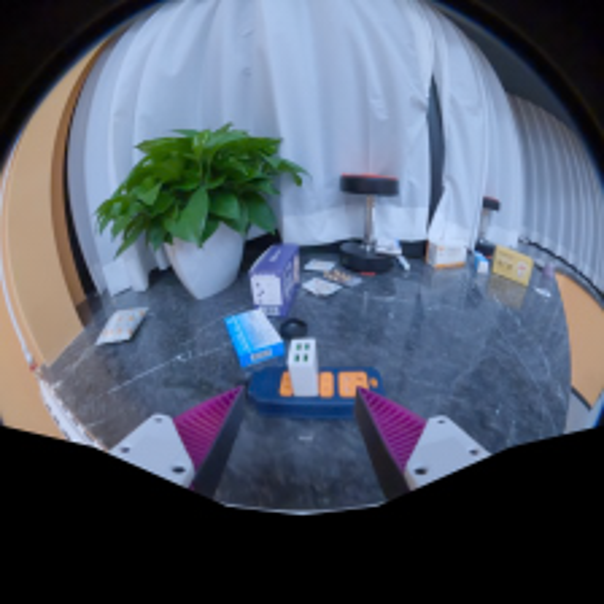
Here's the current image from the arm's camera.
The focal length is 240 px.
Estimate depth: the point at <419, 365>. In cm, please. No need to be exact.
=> 33
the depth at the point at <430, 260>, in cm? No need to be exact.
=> 68
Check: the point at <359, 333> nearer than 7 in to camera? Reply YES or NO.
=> NO
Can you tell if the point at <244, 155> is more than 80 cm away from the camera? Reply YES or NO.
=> NO
